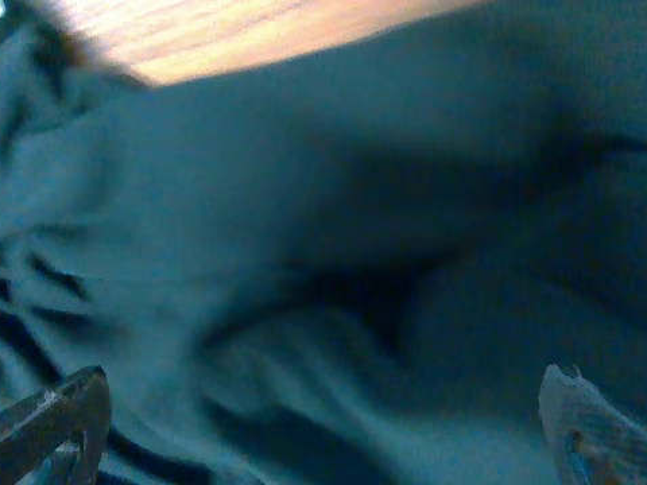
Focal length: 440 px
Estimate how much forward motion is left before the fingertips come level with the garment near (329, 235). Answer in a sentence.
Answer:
Along where the gripper points, the separation between its tips and the garment near (329, 235) is 4 in.
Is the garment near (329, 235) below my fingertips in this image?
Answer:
No.
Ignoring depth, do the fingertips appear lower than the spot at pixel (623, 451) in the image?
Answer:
No.
